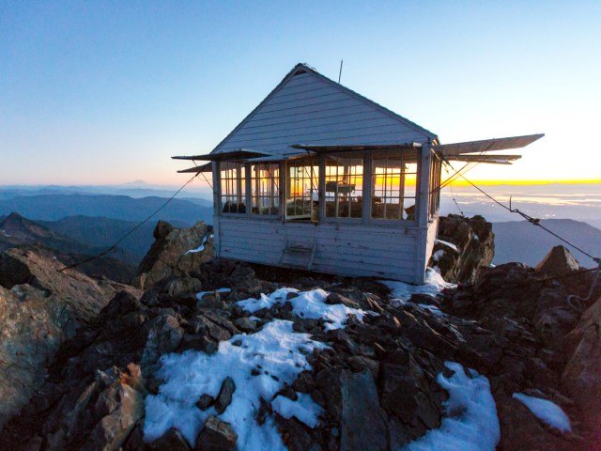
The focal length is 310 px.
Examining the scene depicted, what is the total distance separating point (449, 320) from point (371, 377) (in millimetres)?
2743

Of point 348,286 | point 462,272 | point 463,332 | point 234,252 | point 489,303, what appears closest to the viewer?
point 463,332

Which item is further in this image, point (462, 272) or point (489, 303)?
point (462, 272)

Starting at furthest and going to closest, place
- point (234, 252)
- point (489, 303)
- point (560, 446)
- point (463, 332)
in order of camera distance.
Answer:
point (234, 252) > point (489, 303) > point (463, 332) > point (560, 446)

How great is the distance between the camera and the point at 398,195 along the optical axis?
28.0 feet

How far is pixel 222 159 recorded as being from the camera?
10.4 meters

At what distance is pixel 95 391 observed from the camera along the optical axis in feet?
9.50

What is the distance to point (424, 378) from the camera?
3.61 meters

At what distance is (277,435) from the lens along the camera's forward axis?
282 centimetres

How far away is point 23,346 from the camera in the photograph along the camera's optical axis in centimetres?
378

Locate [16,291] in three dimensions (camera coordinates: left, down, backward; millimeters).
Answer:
(4376, 1020, -4805)

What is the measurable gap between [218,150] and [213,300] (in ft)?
25.5

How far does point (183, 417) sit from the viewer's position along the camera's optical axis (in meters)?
2.82

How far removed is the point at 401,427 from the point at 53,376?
153 inches

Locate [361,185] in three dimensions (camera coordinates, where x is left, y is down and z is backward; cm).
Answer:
(-170, -112, -877)

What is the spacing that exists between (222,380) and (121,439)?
0.94 m

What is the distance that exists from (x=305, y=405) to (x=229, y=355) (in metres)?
1.03

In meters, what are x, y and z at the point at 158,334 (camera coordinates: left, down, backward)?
(1.70, 1.30, -3.73)

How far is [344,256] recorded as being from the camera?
9234mm

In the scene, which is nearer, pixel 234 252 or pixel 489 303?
pixel 489 303

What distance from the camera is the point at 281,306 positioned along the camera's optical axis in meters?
5.08

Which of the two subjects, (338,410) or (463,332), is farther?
(463,332)

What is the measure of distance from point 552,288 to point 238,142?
9.57 metres
